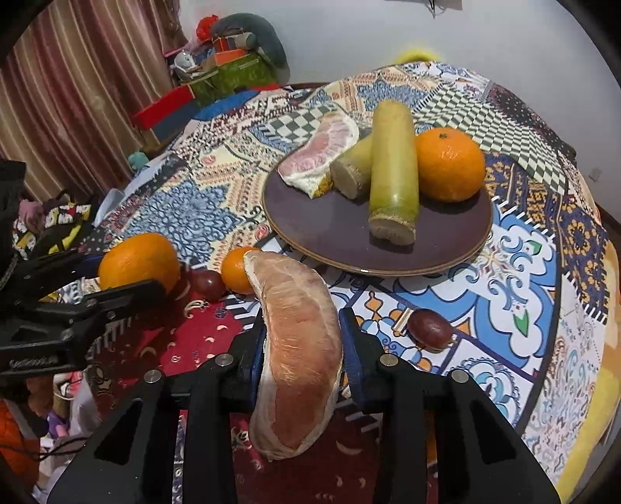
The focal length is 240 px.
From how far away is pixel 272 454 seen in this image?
6.9 centimetres

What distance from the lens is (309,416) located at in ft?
0.246

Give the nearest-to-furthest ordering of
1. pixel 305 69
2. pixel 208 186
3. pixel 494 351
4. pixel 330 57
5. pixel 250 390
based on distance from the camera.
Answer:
1. pixel 250 390
2. pixel 494 351
3. pixel 208 186
4. pixel 330 57
5. pixel 305 69

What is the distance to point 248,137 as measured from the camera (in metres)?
0.263

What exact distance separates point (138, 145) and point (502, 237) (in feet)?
6.308

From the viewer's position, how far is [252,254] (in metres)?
0.126

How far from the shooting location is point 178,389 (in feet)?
0.210

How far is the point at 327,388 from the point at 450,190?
153 millimetres

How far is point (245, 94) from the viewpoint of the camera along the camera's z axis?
85.7 cm

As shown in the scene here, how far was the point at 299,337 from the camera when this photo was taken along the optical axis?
92 millimetres

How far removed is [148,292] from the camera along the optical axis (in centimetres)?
11.6

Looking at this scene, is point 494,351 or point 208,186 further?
point 208,186

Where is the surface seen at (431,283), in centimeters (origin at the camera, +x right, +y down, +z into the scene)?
(8.0, 1.6, 13.4)

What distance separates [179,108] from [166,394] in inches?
45.29

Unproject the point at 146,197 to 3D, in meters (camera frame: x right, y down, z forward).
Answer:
(-0.238, -0.090, 0.300)

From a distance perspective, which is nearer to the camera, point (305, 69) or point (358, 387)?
point (358, 387)

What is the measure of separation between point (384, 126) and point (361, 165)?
35mm

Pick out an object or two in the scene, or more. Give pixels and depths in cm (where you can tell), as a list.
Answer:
- small mandarin [233,273]: 14.2 cm
- dark brown plate [322,225]: 17.6 cm
- striped curtain [78,97]
- peeled pomelo segment [295,310]: 10.1 cm
